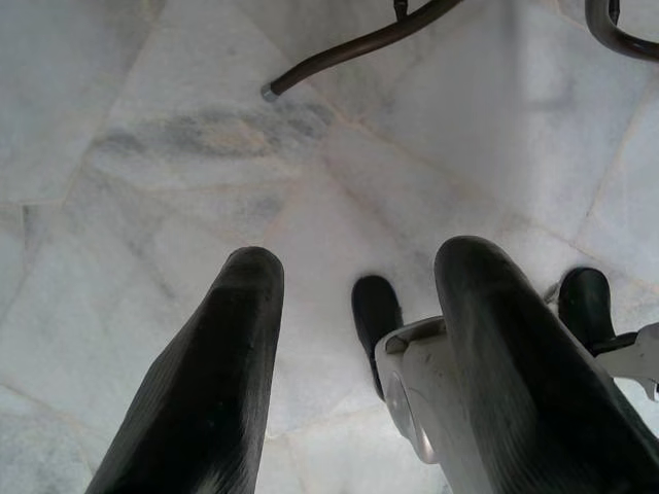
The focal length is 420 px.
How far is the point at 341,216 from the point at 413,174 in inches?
5.11

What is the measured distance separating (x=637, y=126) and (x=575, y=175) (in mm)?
124

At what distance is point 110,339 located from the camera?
66.8 centimetres

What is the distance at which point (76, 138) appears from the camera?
680 mm

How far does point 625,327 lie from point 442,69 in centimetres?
49.1

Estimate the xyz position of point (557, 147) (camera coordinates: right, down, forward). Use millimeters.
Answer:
(352, -152, 648)

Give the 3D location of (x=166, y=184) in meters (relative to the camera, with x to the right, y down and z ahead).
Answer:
(-0.265, -0.096, 0.666)

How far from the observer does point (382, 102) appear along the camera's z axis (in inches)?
25.74

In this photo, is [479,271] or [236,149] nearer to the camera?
[479,271]

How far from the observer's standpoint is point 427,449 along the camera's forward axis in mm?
257

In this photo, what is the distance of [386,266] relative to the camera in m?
0.646

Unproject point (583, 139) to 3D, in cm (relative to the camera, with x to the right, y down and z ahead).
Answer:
(39.2, -16.5, 64.7)

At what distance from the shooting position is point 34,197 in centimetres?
68.1

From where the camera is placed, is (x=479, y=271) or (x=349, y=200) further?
(x=349, y=200)

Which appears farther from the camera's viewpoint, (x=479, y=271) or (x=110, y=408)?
(x=110, y=408)

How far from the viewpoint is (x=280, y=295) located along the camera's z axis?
95mm

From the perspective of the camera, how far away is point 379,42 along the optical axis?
0.508 m

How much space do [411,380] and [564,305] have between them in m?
0.462

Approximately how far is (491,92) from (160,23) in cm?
54.5

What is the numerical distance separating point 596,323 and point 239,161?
0.582 meters

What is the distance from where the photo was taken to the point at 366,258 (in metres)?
0.647
